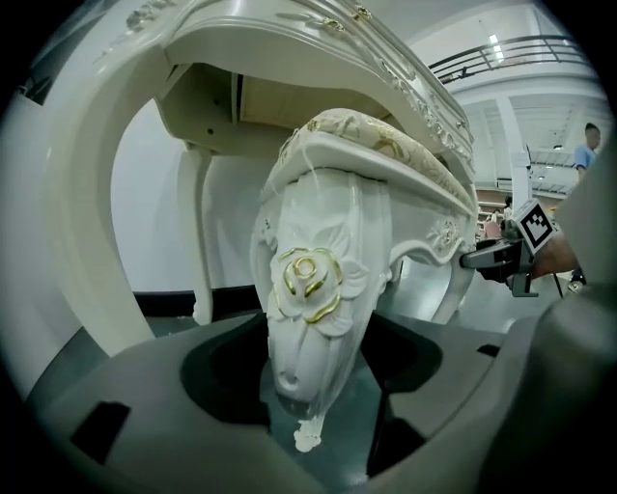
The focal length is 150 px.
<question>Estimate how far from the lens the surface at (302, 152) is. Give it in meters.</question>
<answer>0.061 meters</answer>
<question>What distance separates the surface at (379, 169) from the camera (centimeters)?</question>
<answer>6.5 centimeters</answer>
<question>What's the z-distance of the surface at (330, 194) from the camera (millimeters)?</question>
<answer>67 millimeters</answer>
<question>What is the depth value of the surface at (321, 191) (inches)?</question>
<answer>2.7 inches</answer>
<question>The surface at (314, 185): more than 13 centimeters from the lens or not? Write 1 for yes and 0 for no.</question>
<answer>0</answer>
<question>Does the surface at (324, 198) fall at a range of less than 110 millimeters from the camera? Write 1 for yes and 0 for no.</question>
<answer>1</answer>
